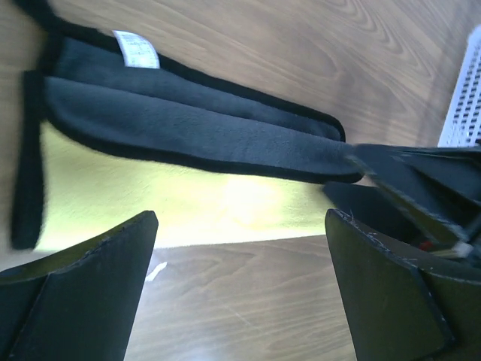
The correct sideways move for the gripper to line up with the small white scrap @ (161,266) is to the left.
To get the small white tag @ (139,53) to the position of the small white scrap @ (161,266), move it in camera terms 0.4 centimeters right, 15.1 centimeters down and 3.6 centimeters forward.
